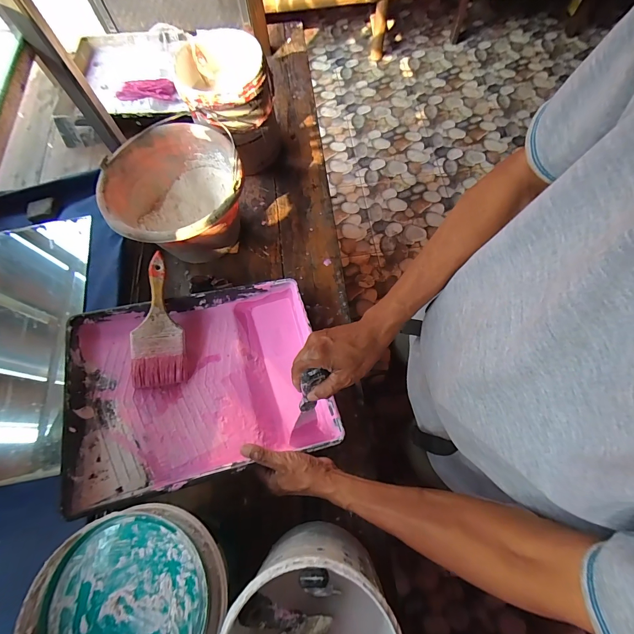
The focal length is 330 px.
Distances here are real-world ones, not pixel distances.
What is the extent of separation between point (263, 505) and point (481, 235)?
1.654ft

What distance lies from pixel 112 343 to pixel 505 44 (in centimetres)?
276.9

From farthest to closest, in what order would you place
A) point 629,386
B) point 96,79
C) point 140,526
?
point 96,79, point 140,526, point 629,386

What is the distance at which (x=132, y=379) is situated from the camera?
49.5cm

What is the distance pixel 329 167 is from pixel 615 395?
1.751 m

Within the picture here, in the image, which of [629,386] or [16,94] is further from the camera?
[16,94]

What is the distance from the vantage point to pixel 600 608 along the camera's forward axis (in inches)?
7.77

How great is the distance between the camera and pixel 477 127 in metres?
1.784

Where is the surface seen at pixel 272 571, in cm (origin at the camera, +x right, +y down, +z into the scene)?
(-4.6, 26.0, 33.2)

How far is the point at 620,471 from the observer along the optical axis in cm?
18.3

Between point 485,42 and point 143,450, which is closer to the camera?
point 143,450

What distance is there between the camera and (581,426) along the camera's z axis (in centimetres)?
22.5

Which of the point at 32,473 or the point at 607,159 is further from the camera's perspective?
the point at 32,473

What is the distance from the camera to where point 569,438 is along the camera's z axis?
234mm

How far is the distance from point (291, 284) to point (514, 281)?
0.371m

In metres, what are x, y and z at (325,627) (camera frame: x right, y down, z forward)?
(0.011, 0.407, 0.427)

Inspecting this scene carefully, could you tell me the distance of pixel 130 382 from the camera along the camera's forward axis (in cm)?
49.4

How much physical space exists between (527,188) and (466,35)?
2545mm

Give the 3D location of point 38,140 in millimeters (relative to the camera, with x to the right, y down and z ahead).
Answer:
(-730, -463, 854)

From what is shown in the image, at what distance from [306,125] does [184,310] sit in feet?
1.877

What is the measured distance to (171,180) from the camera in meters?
0.687

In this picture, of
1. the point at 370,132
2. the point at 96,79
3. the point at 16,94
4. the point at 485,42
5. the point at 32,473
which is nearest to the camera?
the point at 16,94

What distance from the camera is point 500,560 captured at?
27.6cm
